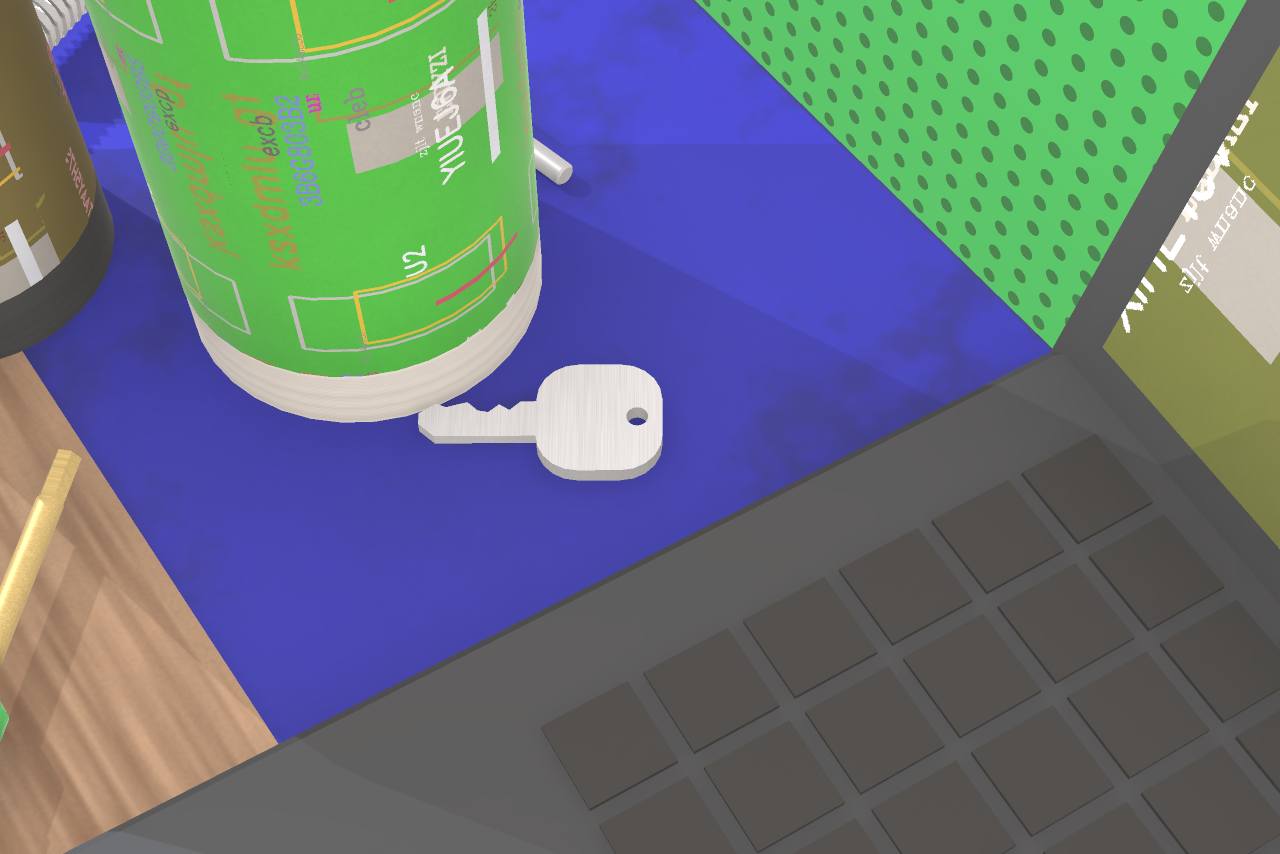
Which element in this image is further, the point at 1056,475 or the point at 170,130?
the point at 1056,475

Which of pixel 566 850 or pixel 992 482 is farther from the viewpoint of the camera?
pixel 992 482

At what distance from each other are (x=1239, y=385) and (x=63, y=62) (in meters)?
0.25

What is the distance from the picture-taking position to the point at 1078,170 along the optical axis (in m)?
0.71

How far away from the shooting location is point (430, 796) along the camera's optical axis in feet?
0.96

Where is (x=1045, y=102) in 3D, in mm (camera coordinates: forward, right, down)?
(711, 155, -124)

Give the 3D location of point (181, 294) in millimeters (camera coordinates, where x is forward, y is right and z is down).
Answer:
(362, -89, -26)

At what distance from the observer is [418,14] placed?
26.9 centimetres

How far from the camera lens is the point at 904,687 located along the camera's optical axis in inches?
11.88

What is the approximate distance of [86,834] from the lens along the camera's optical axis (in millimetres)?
301

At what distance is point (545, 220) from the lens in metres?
0.37

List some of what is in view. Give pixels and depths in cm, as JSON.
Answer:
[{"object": "key", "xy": [570, 422], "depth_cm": 34.1}]

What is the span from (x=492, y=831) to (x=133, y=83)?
12.7 cm

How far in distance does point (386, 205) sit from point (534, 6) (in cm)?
12.2

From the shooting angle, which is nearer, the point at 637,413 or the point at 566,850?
the point at 566,850

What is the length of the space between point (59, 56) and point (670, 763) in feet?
0.69

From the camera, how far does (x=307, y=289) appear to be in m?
0.31

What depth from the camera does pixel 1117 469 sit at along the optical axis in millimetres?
323
